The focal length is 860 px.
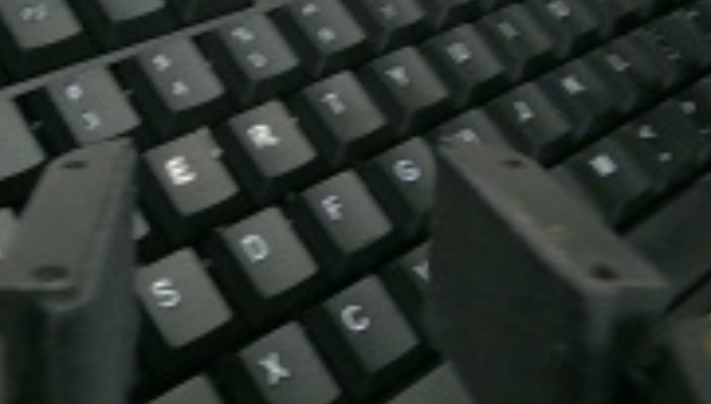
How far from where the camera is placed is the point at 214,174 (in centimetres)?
15.0

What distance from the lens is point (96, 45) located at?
0.516ft

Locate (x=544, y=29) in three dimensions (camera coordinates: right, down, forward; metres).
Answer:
(0.044, -0.042, 0.212)

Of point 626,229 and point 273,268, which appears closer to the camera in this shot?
point 273,268

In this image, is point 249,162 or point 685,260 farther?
point 685,260

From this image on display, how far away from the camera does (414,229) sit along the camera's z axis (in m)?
0.166

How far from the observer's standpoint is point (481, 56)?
0.638 ft

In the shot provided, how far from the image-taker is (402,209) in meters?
0.165

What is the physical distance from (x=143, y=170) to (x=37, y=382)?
81 millimetres

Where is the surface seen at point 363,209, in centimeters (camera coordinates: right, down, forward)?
(0.1, 0.1, 16.0)

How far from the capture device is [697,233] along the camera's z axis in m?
0.199

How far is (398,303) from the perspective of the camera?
15.6 centimetres

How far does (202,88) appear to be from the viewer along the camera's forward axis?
0.156 metres

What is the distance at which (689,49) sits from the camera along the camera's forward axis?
229 mm

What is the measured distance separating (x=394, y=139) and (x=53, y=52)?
0.071 metres

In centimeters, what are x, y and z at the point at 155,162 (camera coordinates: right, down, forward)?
(-3.5, -0.7, 14.5)

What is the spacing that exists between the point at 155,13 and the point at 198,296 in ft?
0.190

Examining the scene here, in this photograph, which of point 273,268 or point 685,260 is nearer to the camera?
point 273,268

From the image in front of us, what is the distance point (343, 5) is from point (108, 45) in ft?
0.185

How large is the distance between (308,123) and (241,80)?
1.6 centimetres

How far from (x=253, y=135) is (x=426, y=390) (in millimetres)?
54
